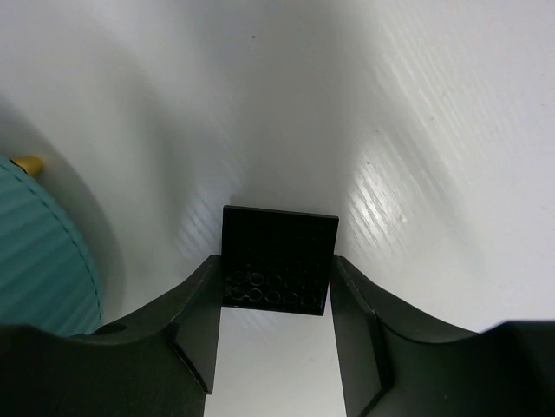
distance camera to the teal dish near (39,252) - 11.0 centimetres
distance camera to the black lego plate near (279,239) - 14.5 centimetres
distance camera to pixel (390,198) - 14.4 centimetres
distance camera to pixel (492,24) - 12.0 centimetres
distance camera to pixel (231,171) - 14.1 centimetres
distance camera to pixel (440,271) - 15.6 centimetres
